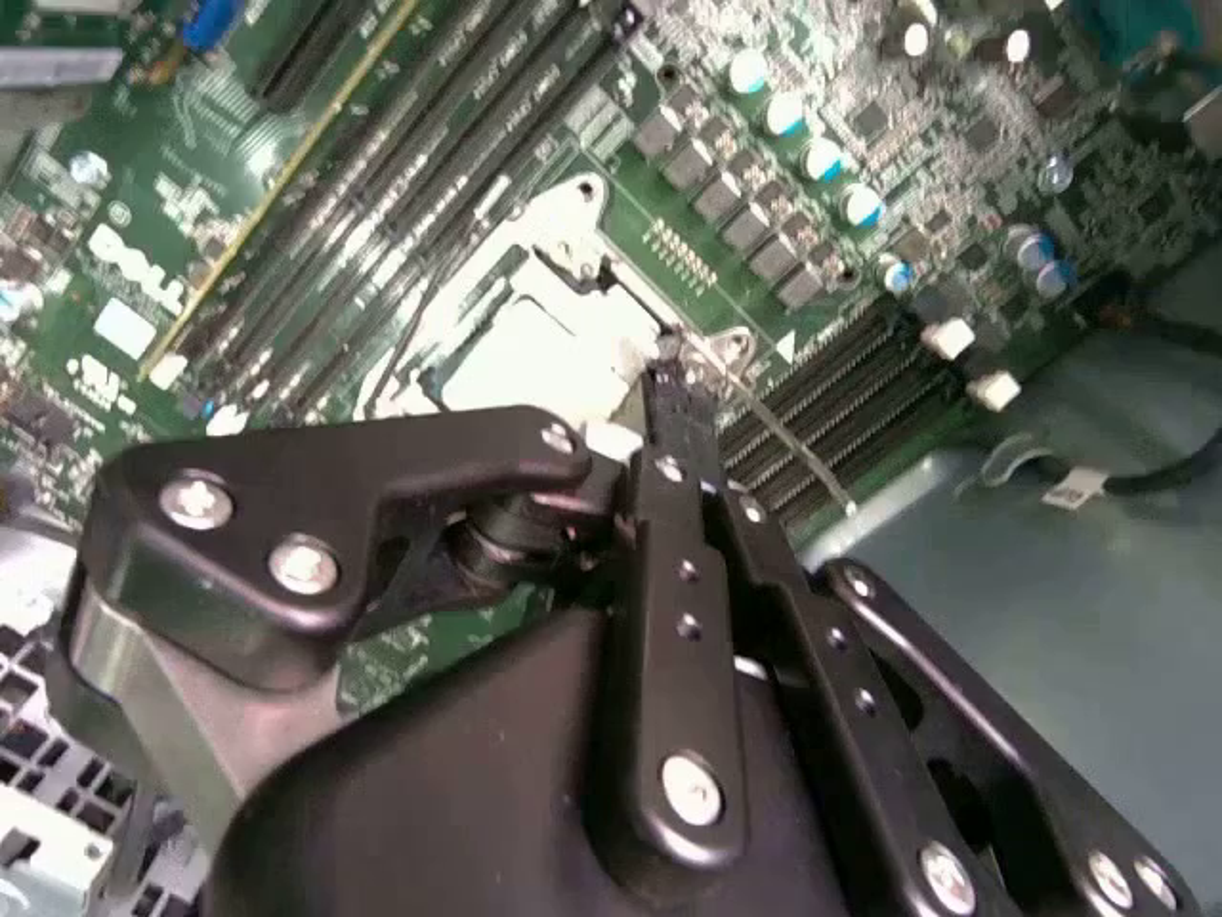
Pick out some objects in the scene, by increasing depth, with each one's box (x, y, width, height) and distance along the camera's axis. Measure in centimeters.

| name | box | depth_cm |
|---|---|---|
| cylindrical capacitor | [880, 6, 52, 53] | 16.6 |
| cylindrical capacitor | [972, 29, 61, 36] | 16.6 |
| cylindrical capacitor | [727, 48, 42, 48] | 16.9 |
| black cable | [1031, 309, 191, 188] | 16.9 |
| cylindrical capacitor | [764, 92, 42, 46] | 17.3 |
| black RAM slot | [250, 0, 117, 113] | 17.4 |
| cylindrical capacitor | [804, 138, 40, 43] | 17.7 |
| cylindrical capacitor | [840, 183, 46, 44] | 18.3 |
| green motherboard | [0, 0, 1222, 541] | 18.5 |
| cylindrical capacitor | [1002, 225, 54, 50] | 18.6 |
| cylindrical capacitor | [1033, 262, 44, 38] | 19.0 |
| cylindrical capacitor | [876, 254, 39, 42] | 19.0 |
| black RAM slot | [722, 306, 166, 151] | 19.6 |
| black RAM slot | [727, 340, 184, 149] | 20.3 |
| black RAM slot | [756, 365, 185, 137] | 20.6 |
| black RAM slot | [769, 390, 180, 137] | 20.7 |

